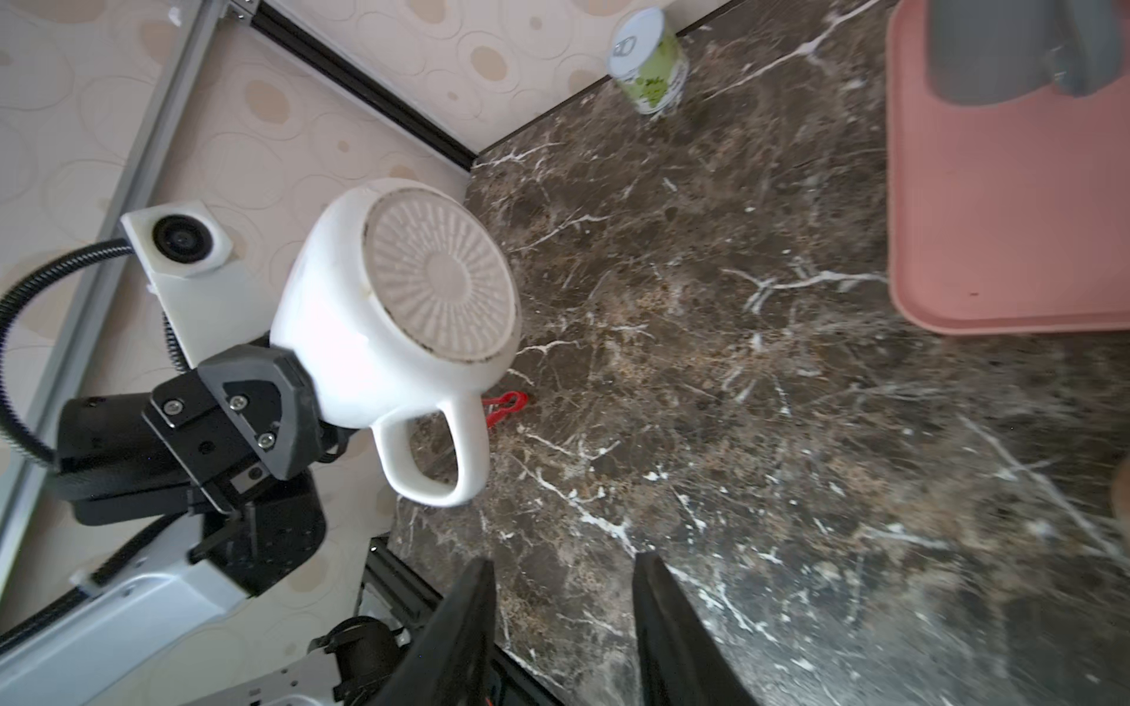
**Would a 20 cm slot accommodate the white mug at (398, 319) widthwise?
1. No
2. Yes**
2. Yes

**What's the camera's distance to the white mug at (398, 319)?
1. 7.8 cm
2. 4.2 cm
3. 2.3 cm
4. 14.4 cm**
4. 14.4 cm

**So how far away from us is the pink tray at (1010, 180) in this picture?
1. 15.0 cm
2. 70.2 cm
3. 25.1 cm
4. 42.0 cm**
3. 25.1 cm

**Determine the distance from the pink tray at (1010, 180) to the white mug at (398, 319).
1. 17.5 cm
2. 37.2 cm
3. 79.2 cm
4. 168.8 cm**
2. 37.2 cm

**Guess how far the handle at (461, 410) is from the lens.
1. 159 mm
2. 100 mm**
1. 159 mm

